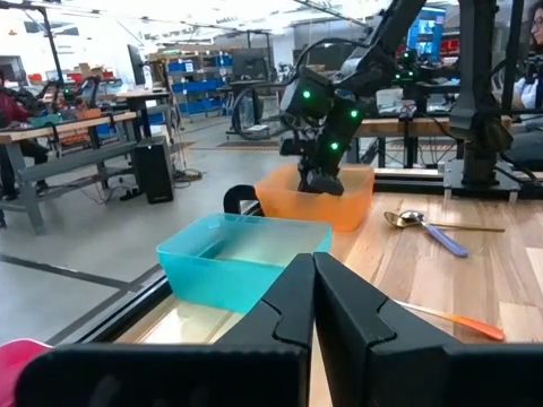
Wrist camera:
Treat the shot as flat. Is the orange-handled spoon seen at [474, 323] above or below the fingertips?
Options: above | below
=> below
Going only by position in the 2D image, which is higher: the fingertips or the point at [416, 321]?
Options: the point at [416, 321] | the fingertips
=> the fingertips
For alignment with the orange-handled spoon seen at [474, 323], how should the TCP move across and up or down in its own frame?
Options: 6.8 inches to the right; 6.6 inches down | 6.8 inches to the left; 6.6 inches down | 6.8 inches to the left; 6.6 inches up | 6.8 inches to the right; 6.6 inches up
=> 6.8 inches to the right; 6.6 inches down
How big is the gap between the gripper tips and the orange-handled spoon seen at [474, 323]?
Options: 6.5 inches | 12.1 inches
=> 12.1 inches
